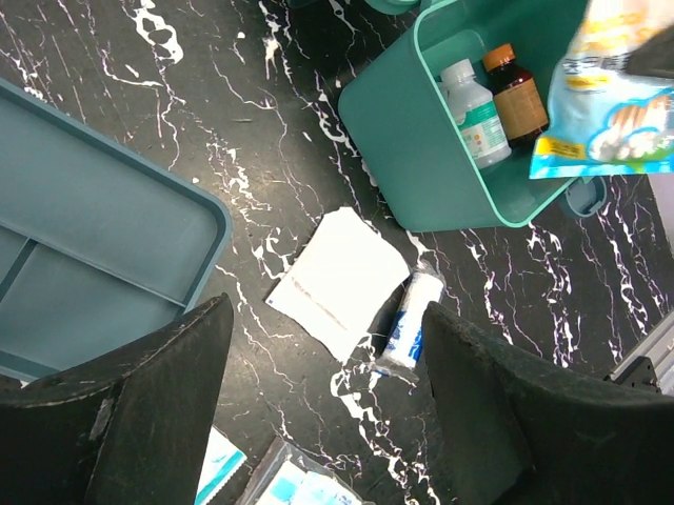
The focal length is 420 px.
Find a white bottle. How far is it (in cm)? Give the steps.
Pixel: (471, 105)
Endpoints: (454, 65), (498, 161)
Size in the image = sqrt((498 - 454)^2 + (161 - 65)^2) = 106 px
Physical size ≈ 9.8 cm
Depth = focal length * physical size / size in the image = 420 * 9.8 / 106 = 38.8 cm
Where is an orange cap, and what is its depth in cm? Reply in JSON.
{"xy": [501, 55], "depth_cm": 40.2}
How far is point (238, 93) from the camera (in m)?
0.329
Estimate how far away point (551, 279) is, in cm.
47.9
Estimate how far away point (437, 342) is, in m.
0.126
